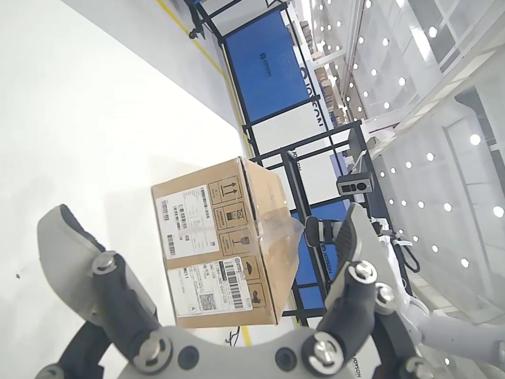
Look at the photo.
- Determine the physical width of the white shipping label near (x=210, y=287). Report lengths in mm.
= 75
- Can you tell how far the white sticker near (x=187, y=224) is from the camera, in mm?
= 355
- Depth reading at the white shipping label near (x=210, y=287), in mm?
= 337
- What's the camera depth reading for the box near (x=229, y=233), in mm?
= 330
